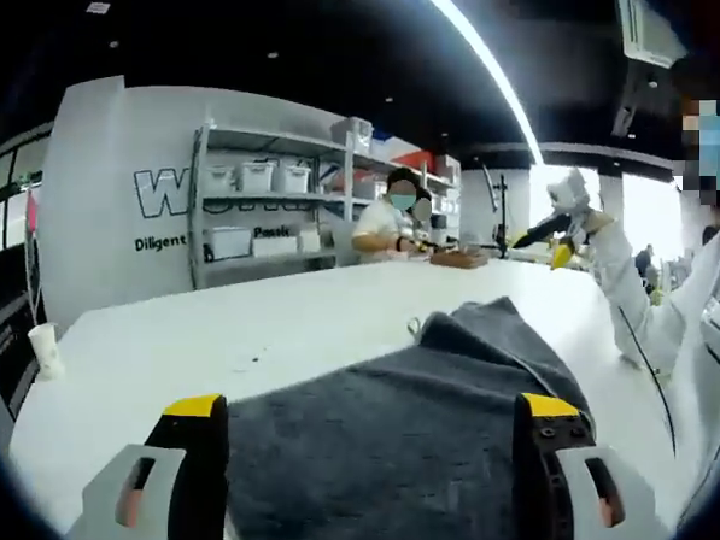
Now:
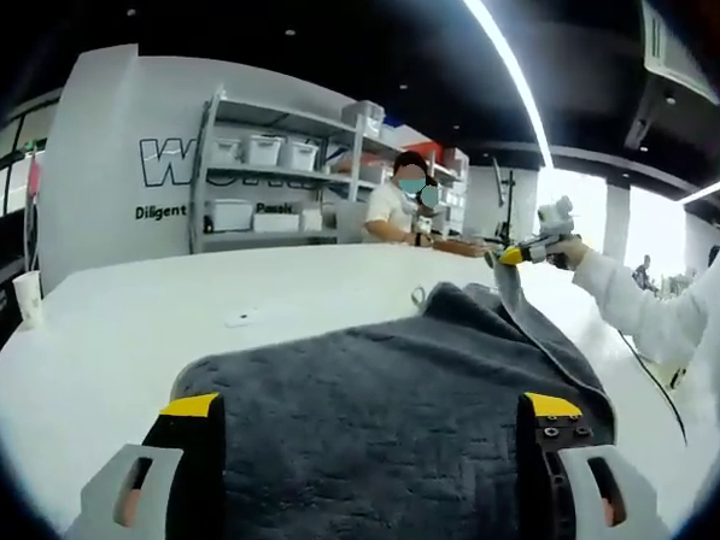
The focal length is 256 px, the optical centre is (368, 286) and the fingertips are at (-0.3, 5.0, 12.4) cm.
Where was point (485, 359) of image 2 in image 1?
[475, 388]
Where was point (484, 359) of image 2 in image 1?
[474, 388]
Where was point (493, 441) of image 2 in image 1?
[478, 464]
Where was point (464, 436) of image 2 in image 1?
[454, 461]
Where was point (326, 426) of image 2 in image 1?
[334, 459]
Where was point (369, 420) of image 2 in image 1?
[371, 452]
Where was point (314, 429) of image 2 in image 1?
[324, 463]
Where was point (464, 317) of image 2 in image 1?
[457, 346]
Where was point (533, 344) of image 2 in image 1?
[522, 367]
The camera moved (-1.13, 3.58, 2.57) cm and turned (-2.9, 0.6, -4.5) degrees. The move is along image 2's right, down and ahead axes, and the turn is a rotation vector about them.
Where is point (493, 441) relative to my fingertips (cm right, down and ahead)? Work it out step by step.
Same point in image 1: (478, 464)
Lens distortion: large, but it has little effect on this depth
With the camera's turn undone = (478, 464) rotated by (2.9, -0.6, 4.5) degrees = (458, 452)
Parallax in x = 458 - 493 = -35 px
Pixels from centre = 458 - 368 = 90 px
Depth = (focal length × move right - pixels from centre × move ahead) / parallax = (256 × (-1.13) - 90 × 2.57) / (-35) = (-289.28 - 231.3) / (-35) = -520.58 / (-35) = 14.9 cm
Right of the camera ≈ 9.4 cm
Down from the camera ≈ 11.6 cm
Offset = (right, down, depth) - fingertips = (9.4, 11.6, 14.9) - (-0.3, 5.0, 12.4) = (9.7, 6.6, 2.5) cm
Between the fingers? no
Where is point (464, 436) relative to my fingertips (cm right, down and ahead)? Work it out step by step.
Same point in image 1: (454, 461)
Lens distortion: large, but it has little effect on this depth
With the camera's turn undone = (454, 461) rotated by (2.9, -0.6, 4.5) degrees = (435, 448)
Parallax in x = 435 - 464 = -29 px
Pixels from centre = 435 - 368 = 67 px
Depth = (focal length × move right - pixels from centre × move ahead) / parallax = (256 × (-1.13) - 67 × 2.57) / (-29) = (-289.28 - 172.19) / (-29) = -461.47 / (-29) = 15.9 cm
Right of the camera ≈ 7.3 cm
Down from the camera ≈ 11.3 cm
Offset = (right, down, depth) - fingertips = (7.3, 11.3, 15.9) - (-0.3, 5.0, 12.4) = (7.6, 6.3, 3.5) cm
Between the fingers? no
